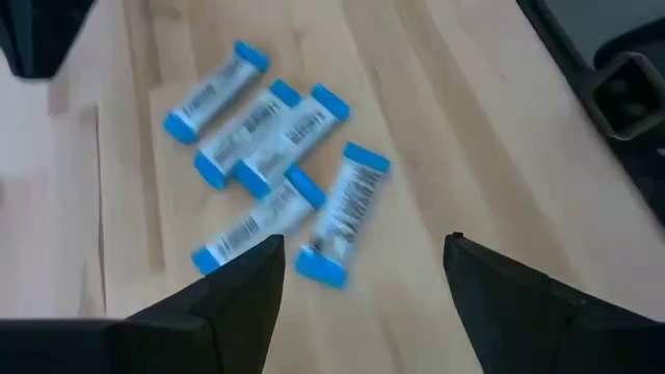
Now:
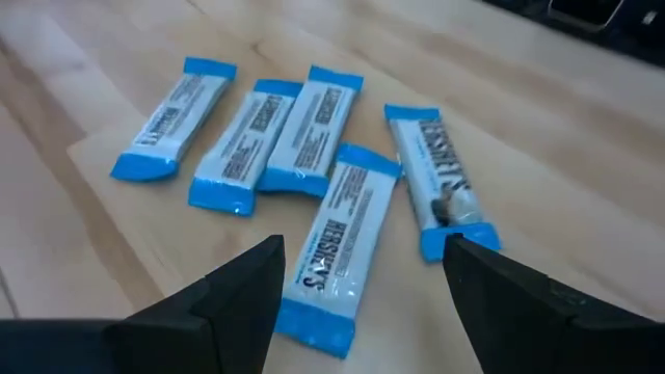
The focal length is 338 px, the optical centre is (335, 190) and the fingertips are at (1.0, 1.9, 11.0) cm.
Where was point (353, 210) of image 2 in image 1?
[269, 220]
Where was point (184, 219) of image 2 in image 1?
[187, 177]
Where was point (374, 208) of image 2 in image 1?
[280, 224]
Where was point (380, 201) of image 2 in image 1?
[288, 220]
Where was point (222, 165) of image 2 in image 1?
[215, 150]
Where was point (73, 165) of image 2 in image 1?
[148, 107]
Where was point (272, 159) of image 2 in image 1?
[250, 158]
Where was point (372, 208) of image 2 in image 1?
[279, 223]
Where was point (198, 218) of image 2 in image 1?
[194, 179]
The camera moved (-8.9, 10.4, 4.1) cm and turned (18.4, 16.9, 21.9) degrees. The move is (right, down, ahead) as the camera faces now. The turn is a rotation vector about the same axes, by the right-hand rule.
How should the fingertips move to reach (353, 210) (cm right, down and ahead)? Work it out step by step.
Same point in image 1: (269, 220)
Lens distortion: small
With the camera's turn undone = (269, 220) rotated by (-18.4, -16.9, -21.9) degrees = (188, 395)
Disparity in y = 395 − 210 = 185 px
Pixels from centre = 395 − 190 = 205 px
Depth = (focal length × move down − pixels from centre × move ahead) ÷ disparity = (338 × 10.4 − 205 × 4.1) ÷ 185 = (3515.2 − 840.5) ÷ 185 = 2674.7 ÷ 185 = 14.5 cm
Right of the camera = (x − centre x) × depth ÷ focal length = (353 − 335) × 14.5 ÷ 338 = 0.8 cm
Down from the camera = (y − centre y) × depth ÷ focal length = (210 − 190) × 14.5 ÷ 338 = 0.9 cm
Offset = (right, down, depth) − fingertips = (0.8, 0.9, 14.5) − (1.0, 1.9, 11.0) = (-0.2, -1.0, 3.5) cm
Is that point where the fingertips would close? no
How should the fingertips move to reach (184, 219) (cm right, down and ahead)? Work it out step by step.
Same point in image 1: (187, 177)
Lens distortion: small
With the camera's turn undone = (187, 177) rotated by (-18.4, -16.9, -21.9) degrees = (61, 393)
Disparity in y = 393 − 219 = 174 px
Pixels from centre = 393 − 190 = 203 px
Depth = (focal length × move down − pixels from centre × move ahead) ÷ disparity = (338 × 10.4 − 203 × 4.1) ÷ 174 = (3515.2 − 832.3) ÷ 174 = 2682.9 ÷ 174 = 15.4 cm
Right of the camera = (x − centre x) × depth ÷ focal length = (184 − 335) × 15.4 ÷ 338 = -6.9 cm
Down from the camera = (y − centre y) × depth ÷ focal length = (219 − 190) × 15.4 ÷ 338 = 1.3 cm
Offset = (right, down, depth) − fingertips = (-6.9, 1.3, 15.4) − (1.0, 1.9, 11.0) = (-7.9, -0.6, 4.4) cm
Is that point where the fingertips would close? no
